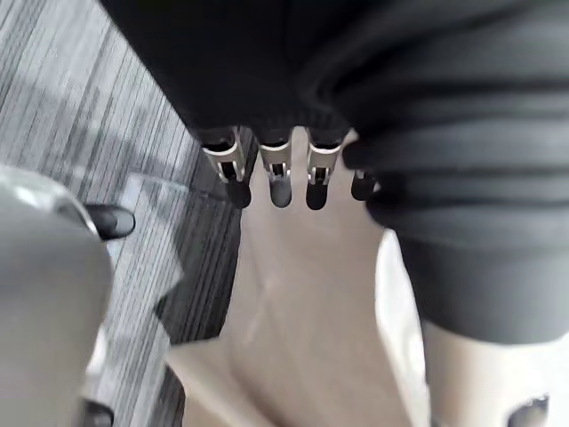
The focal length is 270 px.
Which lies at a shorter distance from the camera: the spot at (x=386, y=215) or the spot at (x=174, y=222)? That would be the spot at (x=386, y=215).
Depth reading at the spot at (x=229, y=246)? Estimated at 23.4 inches.
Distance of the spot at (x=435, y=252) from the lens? The depth is 2.5 inches.
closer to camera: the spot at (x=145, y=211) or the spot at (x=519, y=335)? The spot at (x=519, y=335) sits closer.
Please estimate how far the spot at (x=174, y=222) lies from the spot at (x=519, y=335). 22.8 inches
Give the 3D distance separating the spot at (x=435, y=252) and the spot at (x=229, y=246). Roughly 22.0 inches.
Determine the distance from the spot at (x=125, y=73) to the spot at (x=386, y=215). Straight line: 25.7 inches.
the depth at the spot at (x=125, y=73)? Depth: 20.9 inches.
